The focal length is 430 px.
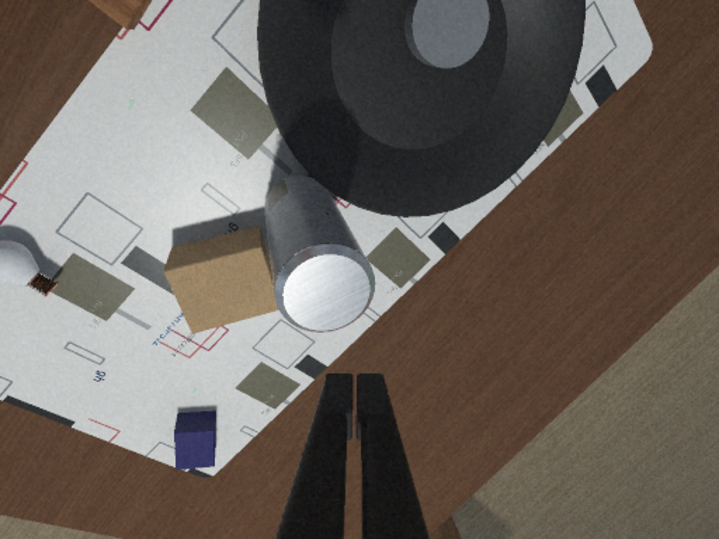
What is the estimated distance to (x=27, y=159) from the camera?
0.280 metres

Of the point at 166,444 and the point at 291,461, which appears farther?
the point at 291,461

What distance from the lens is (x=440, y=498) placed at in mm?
561

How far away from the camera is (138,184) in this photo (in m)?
0.303

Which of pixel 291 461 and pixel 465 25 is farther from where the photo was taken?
pixel 291 461

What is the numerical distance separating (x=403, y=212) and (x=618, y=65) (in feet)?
0.686

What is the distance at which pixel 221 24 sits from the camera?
0.889ft

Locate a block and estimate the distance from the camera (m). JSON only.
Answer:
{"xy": [195, 440], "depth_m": 0.388}

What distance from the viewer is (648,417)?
2.300 meters

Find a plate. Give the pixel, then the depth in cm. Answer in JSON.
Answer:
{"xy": [410, 107], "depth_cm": 31.8}

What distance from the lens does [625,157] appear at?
387mm

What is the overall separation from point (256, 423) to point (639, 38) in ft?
1.546

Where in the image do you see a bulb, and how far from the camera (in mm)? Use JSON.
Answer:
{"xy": [21, 268], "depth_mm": 288}

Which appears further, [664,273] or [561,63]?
[664,273]

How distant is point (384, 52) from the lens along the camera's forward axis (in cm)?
29.6

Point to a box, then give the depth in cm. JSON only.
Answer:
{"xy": [222, 280], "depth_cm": 30.6}

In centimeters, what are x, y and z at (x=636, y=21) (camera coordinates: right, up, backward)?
(21.3, 19.0, -33.2)

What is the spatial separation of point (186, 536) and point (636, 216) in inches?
22.96

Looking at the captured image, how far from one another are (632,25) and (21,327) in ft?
1.712

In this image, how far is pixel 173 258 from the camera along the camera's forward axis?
0.308 meters

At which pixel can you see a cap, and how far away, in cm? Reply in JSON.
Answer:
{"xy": [445, 30], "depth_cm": 28.4}

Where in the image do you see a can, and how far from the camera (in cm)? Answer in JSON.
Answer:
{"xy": [315, 258], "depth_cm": 21.1}

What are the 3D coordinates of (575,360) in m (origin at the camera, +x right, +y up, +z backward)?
(0.248, -0.104, -0.497)
